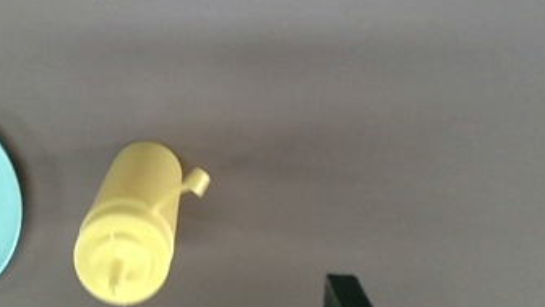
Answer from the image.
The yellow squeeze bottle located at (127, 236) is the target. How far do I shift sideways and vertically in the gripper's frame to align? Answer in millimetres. It's 25 millimetres left and 77 millimetres down.
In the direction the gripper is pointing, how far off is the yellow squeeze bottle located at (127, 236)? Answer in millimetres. ~226 millimetres.
